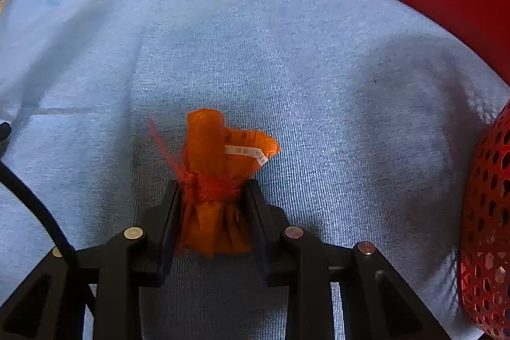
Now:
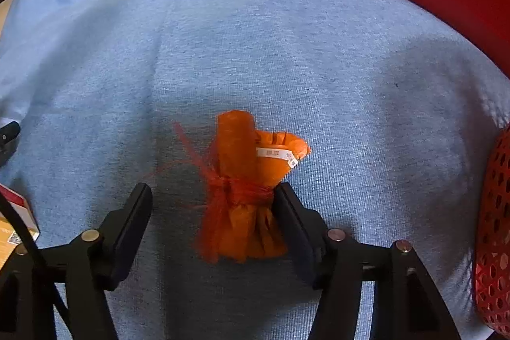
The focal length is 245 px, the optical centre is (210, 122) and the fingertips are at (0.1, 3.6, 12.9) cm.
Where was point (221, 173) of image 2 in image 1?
[190, 170]
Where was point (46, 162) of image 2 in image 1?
[33, 160]
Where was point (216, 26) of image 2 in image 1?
[196, 27]
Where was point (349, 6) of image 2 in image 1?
[331, 5]
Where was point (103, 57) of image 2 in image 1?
[88, 59]
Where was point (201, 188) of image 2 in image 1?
[173, 184]
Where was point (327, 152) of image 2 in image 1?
[298, 149]
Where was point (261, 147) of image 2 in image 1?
[231, 144]
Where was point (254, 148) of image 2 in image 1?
[223, 145]
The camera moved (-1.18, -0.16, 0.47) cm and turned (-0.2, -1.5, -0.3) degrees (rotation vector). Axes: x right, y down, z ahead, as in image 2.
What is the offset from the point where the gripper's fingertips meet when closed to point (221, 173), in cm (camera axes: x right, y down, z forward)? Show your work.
Same point in image 1: (190, 170)
Lens distortion: small
Corrected for the turn = (190, 170) rotated by (0.2, 1.5, 0.3) degrees = (196, 169)
Shift in x = 196 - 221 = -25 px
Pixels from centre = 196 - 210 = -14 px
Depth = (focal length * move right - pixels from centre * move ahead) / shift = (245 * (-1.18) - (-14) * 0.47) / (-25) = (-289.1 - (-6.58)) / (-25) = -282.52 / (-25) = 11.3 cm
Right of the camera = (x - centre x) * depth / focal length = (221 - 210) * 11.3 / 245 = 0.5 cm
Down from the camera = (y - centre y) * depth / focal length = (173 - 122) * 11.3 / 245 = 2.4 cm
Offset = (right, down, depth) - fingertips = (0.5, 2.4, 11.3) - (0.1, 3.6, 12.9) = (0.4, -1.2, -1.6) cm
Would the fingertips close on that exact spot? maybe
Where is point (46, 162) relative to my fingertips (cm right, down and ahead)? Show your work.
Same point in image 1: (33, 160)
Lens distortion: too large to triangulate
Depth by eye: about 17.5 cm
Right of the camera: about -14.1 cm
Down from the camera: about 3.5 cm
Offset = (right, down, depth) - fingertips = (-14.1, 3.5, 17.5) - (0.1, 3.6, 12.9) = (-14.2, -0.1, 4.6) cm
Would the fingertips close on that exact spot? no
